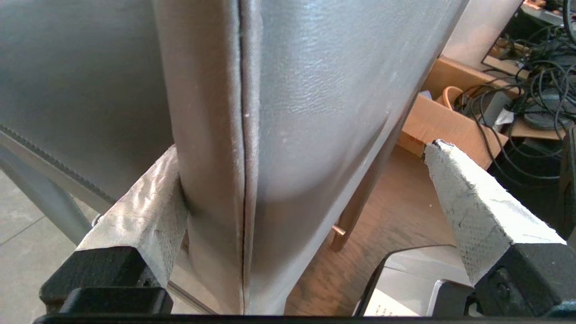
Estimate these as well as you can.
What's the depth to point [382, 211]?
About 89 centimeters.
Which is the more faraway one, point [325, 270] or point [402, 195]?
Point [402, 195].
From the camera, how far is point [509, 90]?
About 98 centimeters.
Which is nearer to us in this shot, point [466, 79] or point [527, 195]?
Point [527, 195].
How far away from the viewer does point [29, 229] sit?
About 70 centimeters.
